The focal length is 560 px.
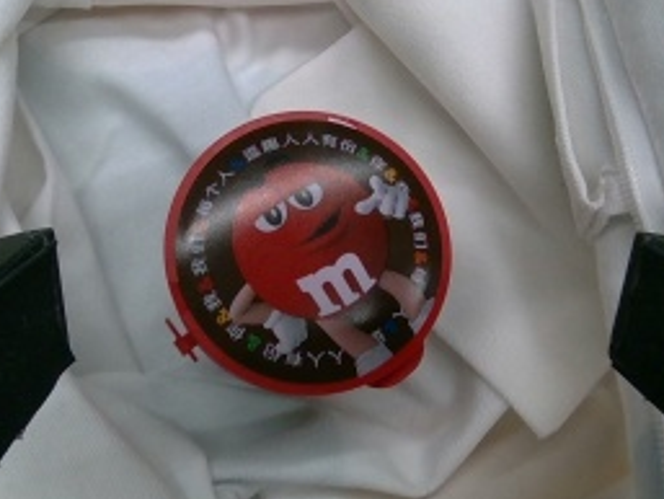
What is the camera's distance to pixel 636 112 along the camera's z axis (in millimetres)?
153

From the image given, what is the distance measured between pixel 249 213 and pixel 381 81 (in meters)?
0.111

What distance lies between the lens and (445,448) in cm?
17.2

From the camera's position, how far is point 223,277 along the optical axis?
0.388ft

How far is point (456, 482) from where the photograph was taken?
0.179m

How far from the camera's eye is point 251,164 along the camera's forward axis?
124mm

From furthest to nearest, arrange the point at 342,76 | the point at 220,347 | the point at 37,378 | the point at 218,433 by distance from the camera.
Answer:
1. the point at 342,76
2. the point at 218,433
3. the point at 220,347
4. the point at 37,378

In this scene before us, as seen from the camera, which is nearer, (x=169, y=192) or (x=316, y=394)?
(x=316, y=394)

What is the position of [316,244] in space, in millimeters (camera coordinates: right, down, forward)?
(-4, -1, 122)

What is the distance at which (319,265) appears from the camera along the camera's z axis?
4.77 inches

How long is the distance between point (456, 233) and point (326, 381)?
96 mm

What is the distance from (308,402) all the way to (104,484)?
0.239ft

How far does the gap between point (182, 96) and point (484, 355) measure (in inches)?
5.37

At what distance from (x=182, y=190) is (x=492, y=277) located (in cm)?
11.1

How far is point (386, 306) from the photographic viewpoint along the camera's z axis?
123mm

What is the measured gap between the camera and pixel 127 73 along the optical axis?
0.656ft

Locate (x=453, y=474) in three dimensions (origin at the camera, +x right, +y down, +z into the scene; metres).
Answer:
(0.038, 0.071, 0.179)

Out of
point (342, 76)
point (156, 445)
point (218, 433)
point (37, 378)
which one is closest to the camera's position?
point (37, 378)

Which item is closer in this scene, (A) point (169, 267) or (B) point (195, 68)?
(A) point (169, 267)

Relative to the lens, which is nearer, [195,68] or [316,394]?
[316,394]

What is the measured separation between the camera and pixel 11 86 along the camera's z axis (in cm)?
15.9

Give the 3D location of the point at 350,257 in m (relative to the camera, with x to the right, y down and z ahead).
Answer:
(0.004, 0.002, 0.123)

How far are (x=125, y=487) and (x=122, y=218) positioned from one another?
10.0 centimetres
